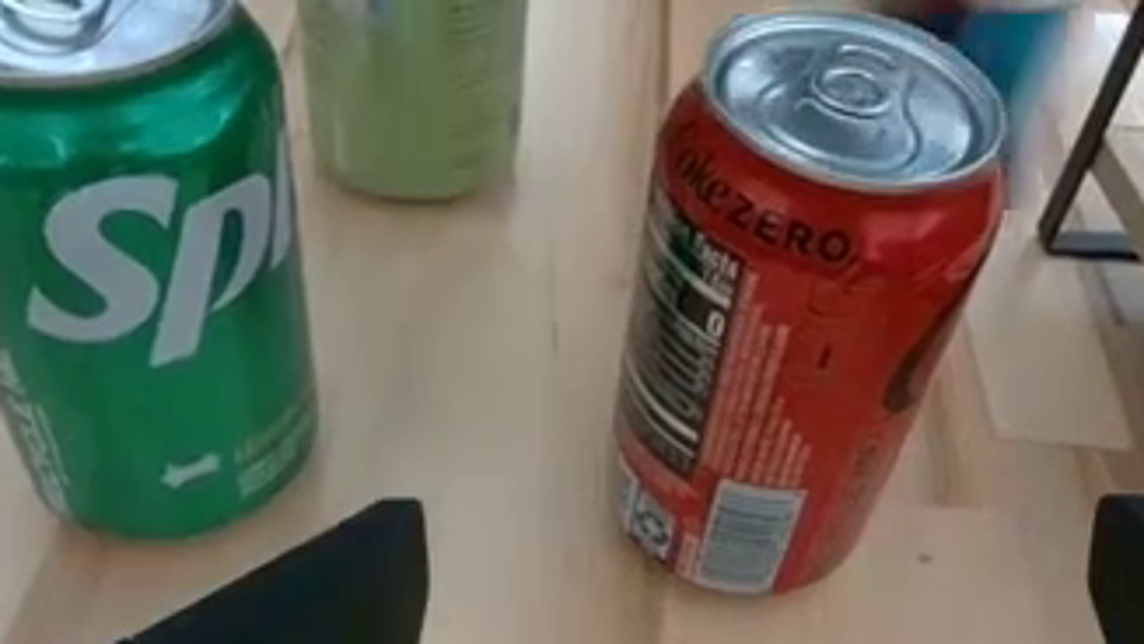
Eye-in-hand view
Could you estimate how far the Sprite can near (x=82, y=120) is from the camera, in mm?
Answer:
About 180 millimeters from the camera.
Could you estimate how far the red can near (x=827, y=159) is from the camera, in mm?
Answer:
About 185 millimeters from the camera.
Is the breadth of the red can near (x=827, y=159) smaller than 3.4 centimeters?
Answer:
No
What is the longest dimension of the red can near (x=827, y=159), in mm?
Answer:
Around 125 millimeters long.
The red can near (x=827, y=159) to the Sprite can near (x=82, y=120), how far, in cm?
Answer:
Roughly 11.9 centimeters in a straight line.
